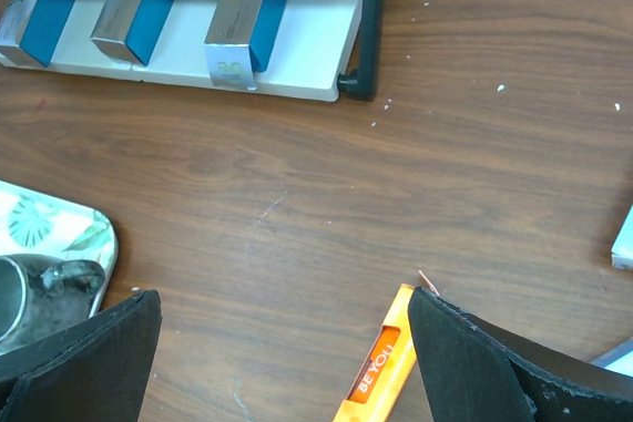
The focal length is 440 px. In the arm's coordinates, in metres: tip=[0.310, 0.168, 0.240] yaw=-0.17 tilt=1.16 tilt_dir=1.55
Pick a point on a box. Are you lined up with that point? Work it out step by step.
Box: at (363, 413)
Spot straight below the gripper: (375, 334)
Offset right in the image ~ -0.006 m
Offset up in the image ~ -0.057 m
Image right, in the arm's axes = (cos(yaw), sin(yaw)) = (cos(-0.17), sin(-0.17)) = (0.986, -0.169)
Image up, in the arm's axes = (-sin(yaw), cos(yaw)) = (0.169, 0.986)
Move = offset right * image right + offset up * image up = -0.006 * (0.986, -0.169) + (-0.057) * (0.169, 0.986) = (-0.016, -0.055) m
Target = tip + move = (0.310, 0.168) + (-0.016, -0.055) = (0.294, 0.113) m
Distance to move = sqrt((-0.016)**2 + (-0.055)**2) = 0.057 m
Lined up (within 0.02 m)? 0.057 >= 0.02, so no
